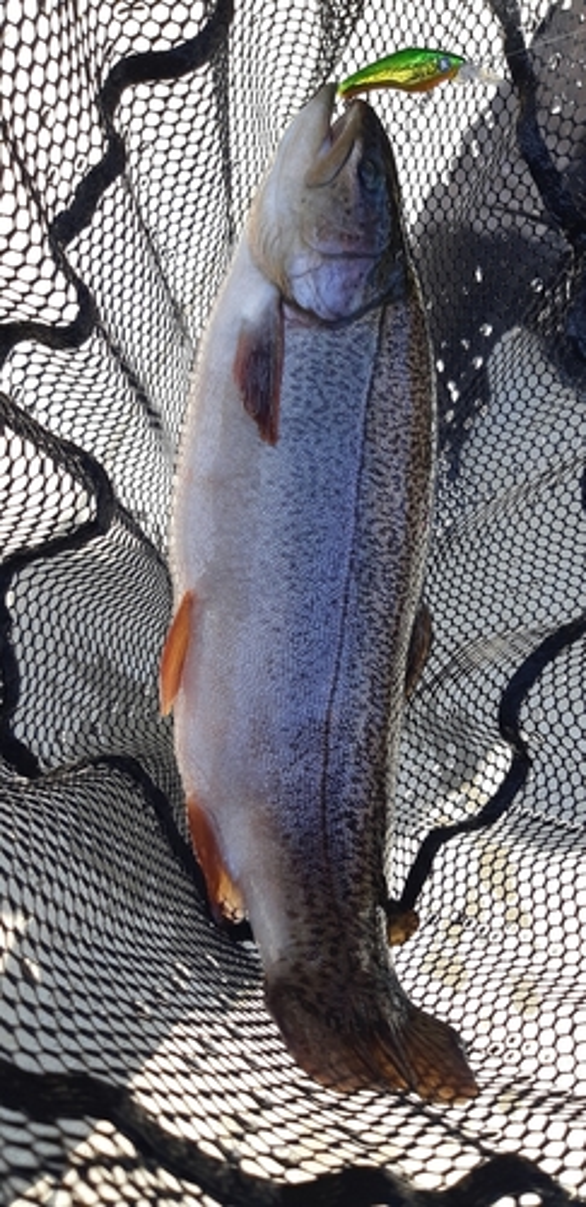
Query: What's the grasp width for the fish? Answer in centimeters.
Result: 11.1
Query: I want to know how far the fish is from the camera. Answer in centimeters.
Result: 75.5
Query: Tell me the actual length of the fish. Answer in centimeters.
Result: 44.0
